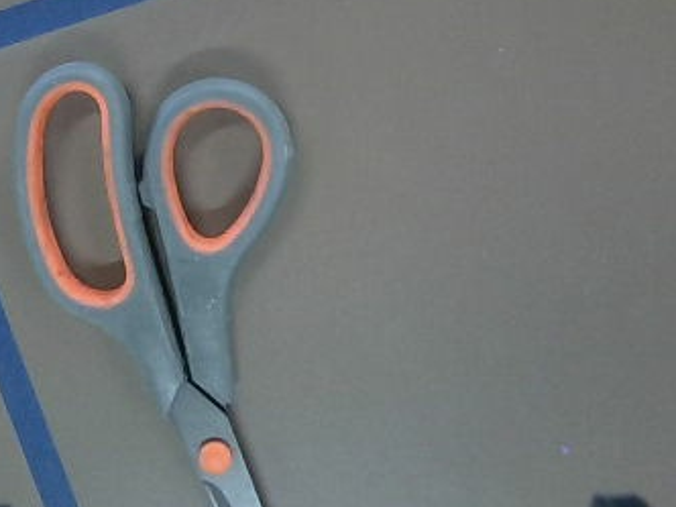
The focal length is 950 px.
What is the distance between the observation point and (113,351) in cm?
27.8

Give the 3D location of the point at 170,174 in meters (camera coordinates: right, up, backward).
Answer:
(-0.046, 0.022, -0.257)

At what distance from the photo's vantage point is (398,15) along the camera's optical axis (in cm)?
26.1

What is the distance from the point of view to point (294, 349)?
11.07 inches

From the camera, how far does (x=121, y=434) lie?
284mm

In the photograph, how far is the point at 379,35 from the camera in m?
0.262

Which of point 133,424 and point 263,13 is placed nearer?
point 263,13

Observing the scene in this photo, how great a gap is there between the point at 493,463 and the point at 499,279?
5.6 cm

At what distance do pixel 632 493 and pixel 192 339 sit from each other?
0.139 meters

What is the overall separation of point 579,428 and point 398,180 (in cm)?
9.2

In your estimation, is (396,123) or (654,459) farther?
(654,459)

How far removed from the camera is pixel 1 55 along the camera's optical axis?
0.255 meters

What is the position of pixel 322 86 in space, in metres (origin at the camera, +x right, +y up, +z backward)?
(-0.004, 0.047, -0.264)

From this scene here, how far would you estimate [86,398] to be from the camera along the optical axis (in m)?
0.281

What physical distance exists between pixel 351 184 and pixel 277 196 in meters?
0.022

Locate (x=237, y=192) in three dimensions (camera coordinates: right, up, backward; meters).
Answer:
(-0.029, 0.017, -0.269)

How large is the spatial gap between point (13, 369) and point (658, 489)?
19.5 cm

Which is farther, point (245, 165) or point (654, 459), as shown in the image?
point (654, 459)

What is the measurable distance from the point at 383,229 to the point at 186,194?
0.189 ft

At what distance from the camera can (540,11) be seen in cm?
26.3

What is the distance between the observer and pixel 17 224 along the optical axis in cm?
26.8
